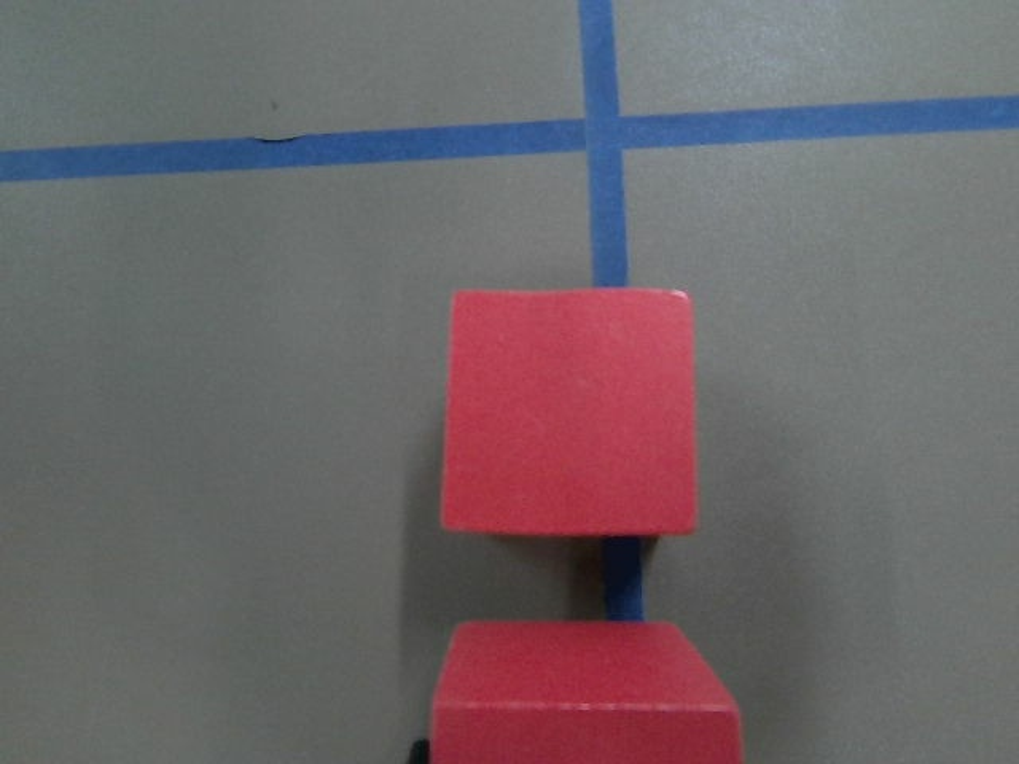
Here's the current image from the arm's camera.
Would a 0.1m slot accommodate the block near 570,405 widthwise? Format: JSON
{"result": true}
